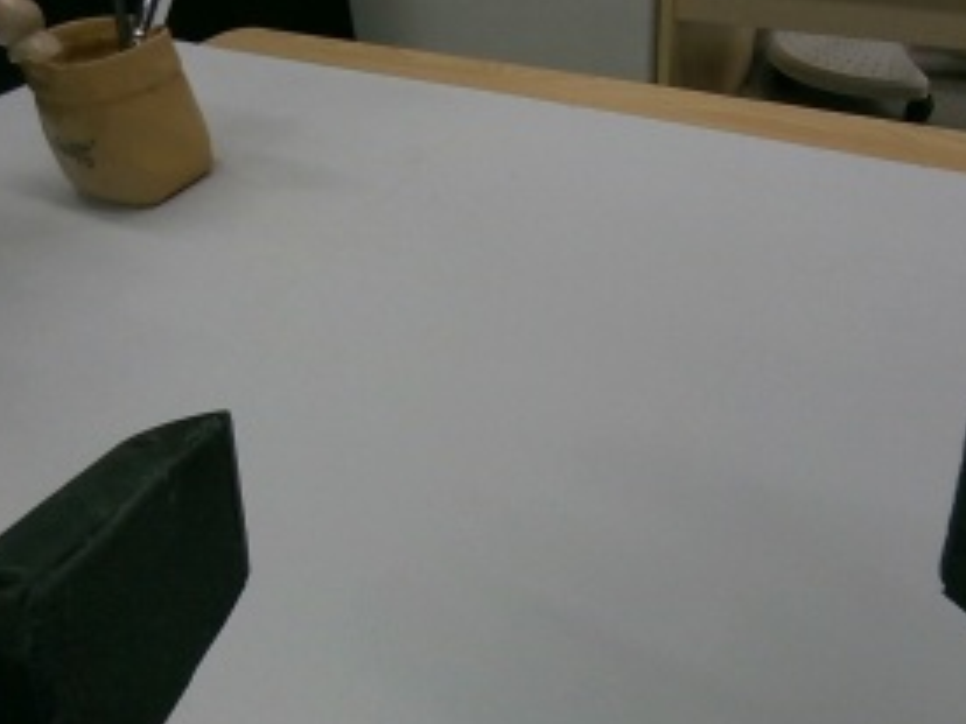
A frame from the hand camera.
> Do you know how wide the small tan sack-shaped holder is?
about 0.076 m
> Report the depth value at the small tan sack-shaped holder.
about 0.372 m
